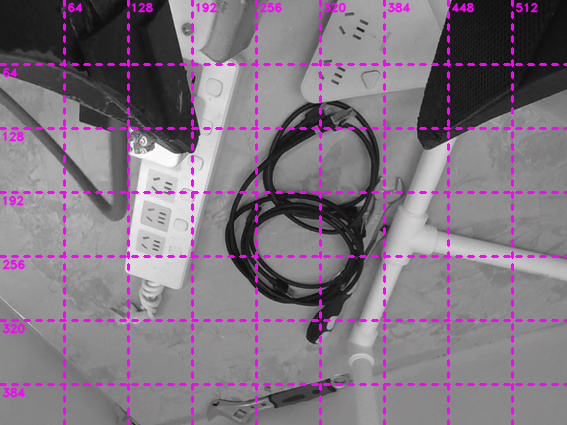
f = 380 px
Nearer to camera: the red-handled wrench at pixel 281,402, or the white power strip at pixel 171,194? The white power strip.
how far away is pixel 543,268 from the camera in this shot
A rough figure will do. Roughly 427 millimeters.
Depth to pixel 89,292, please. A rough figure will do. Roughly 561 millimeters.
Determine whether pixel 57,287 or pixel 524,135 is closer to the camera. Pixel 524,135.
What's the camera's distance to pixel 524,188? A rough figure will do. Roughly 409 millimeters.
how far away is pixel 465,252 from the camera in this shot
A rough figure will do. Roughly 425 millimeters.
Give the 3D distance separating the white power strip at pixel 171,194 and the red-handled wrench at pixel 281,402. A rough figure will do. Roughly 413 millimeters.
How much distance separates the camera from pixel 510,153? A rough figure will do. Roughly 392 millimeters.
